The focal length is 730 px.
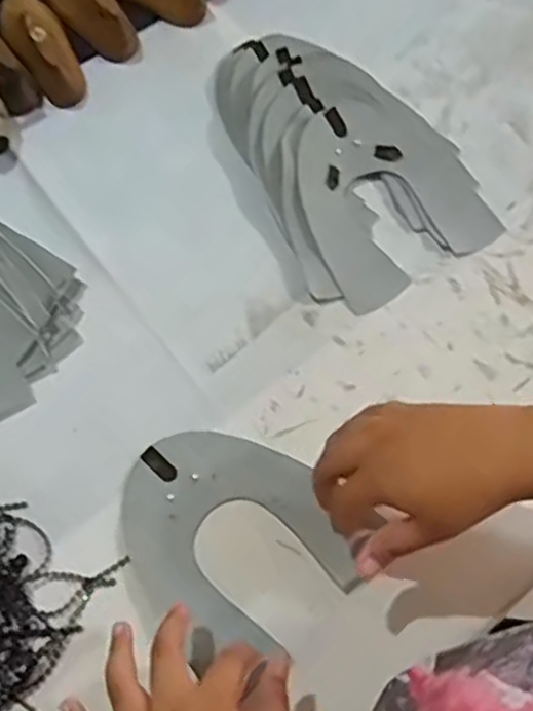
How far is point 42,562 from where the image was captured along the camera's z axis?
0.489 meters

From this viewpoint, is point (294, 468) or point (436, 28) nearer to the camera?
point (294, 468)

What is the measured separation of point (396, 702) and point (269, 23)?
593 millimetres

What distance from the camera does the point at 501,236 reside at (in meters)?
0.587

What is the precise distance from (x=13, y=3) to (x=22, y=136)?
0.461 feet

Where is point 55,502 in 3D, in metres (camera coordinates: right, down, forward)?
(-0.149, 0.105, 0.509)

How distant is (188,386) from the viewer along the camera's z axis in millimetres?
542

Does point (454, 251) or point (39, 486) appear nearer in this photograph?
point (39, 486)

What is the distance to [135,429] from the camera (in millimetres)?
531

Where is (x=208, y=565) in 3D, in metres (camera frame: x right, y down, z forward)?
(-0.038, 0.140, 0.481)

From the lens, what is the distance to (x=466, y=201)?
598mm

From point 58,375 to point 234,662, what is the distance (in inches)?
10.40

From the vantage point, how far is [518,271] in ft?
1.888

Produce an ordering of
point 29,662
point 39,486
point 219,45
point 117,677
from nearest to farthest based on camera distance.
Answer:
point 117,677 → point 29,662 → point 39,486 → point 219,45

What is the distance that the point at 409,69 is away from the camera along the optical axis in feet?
2.176

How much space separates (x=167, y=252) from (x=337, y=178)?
0.500ft

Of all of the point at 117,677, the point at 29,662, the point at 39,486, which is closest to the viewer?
the point at 117,677

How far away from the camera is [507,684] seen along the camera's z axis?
292mm

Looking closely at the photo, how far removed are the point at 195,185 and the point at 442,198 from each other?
8.07 inches

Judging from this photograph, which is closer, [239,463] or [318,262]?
[239,463]

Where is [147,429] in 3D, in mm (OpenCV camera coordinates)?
(-88, 55, 530)

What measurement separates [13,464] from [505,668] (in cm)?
35.9

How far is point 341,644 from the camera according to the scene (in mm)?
463
